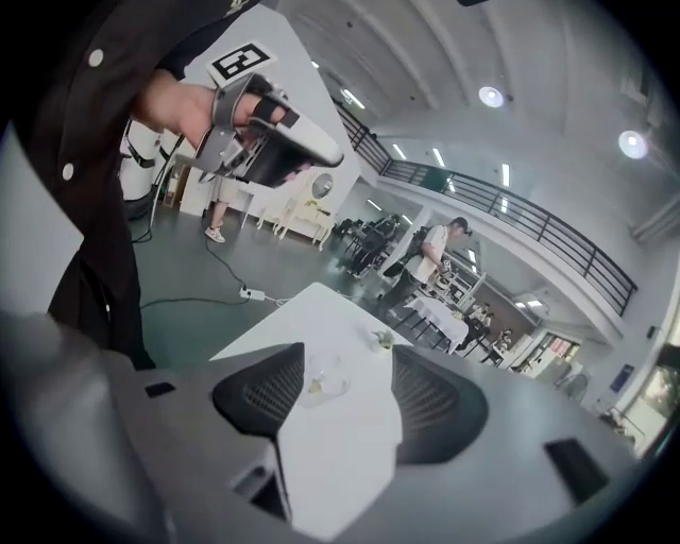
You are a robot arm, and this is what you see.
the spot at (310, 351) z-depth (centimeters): 36
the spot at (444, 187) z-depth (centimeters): 365
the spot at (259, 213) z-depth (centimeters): 264
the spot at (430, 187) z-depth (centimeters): 391
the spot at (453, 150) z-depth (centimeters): 456
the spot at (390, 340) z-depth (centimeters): 45
